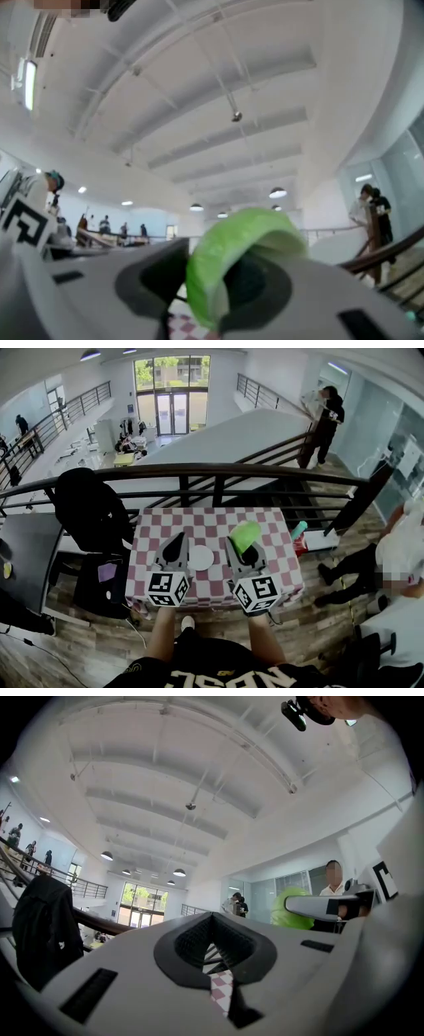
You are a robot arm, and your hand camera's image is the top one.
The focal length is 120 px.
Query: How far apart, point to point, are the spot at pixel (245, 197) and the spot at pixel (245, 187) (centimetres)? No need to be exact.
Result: about 105cm
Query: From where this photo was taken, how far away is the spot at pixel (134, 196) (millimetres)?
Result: about 4579mm
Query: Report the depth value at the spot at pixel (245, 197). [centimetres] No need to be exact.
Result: about 708cm
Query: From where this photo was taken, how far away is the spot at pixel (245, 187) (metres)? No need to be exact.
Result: about 6.33m
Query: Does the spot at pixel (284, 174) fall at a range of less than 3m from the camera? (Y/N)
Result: N
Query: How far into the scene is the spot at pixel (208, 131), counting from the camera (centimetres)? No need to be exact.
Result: about 342cm
